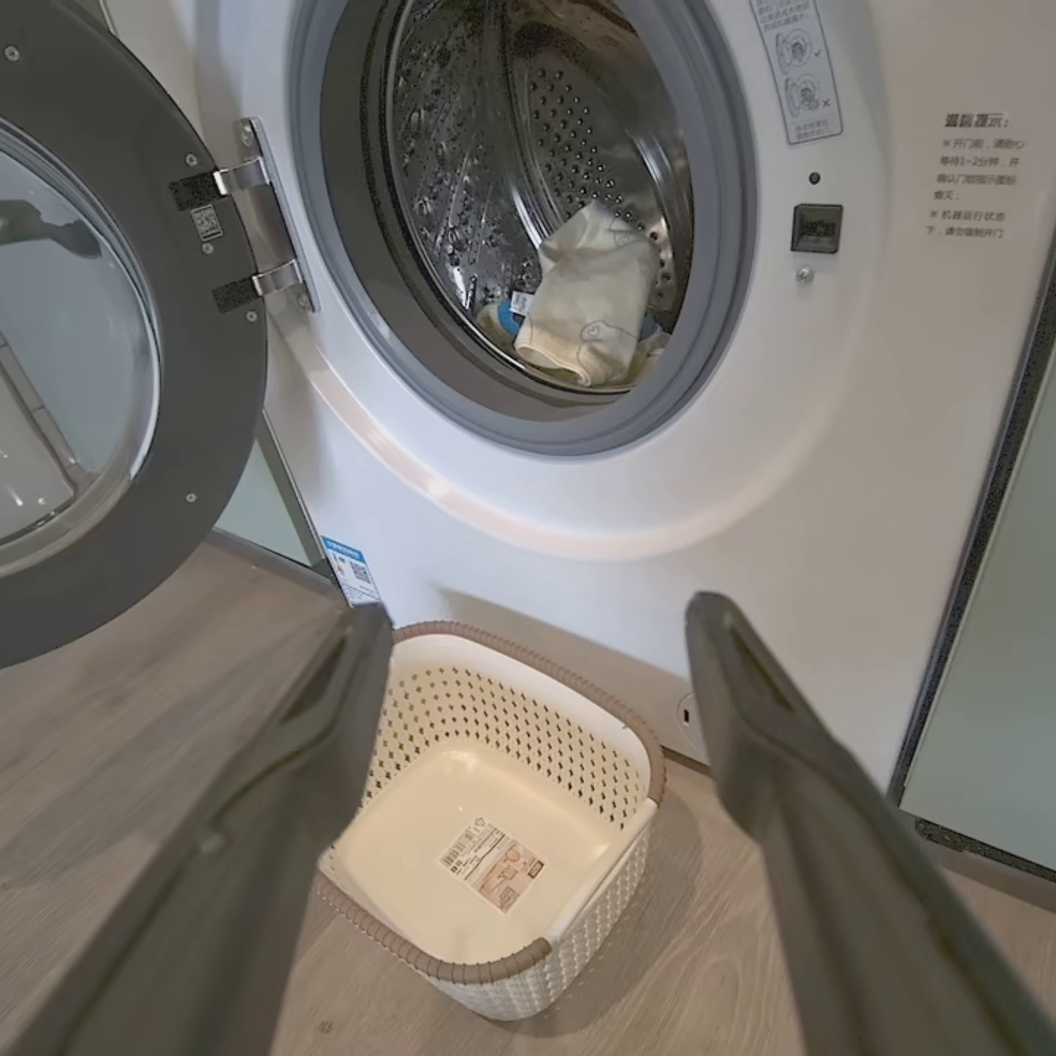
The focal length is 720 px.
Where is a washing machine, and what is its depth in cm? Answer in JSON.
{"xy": [11, 247], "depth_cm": 42.4}
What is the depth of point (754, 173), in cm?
32.7
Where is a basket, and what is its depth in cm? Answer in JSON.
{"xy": [487, 860], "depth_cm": 59.2}
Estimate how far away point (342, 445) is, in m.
0.629
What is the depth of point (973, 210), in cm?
27.4
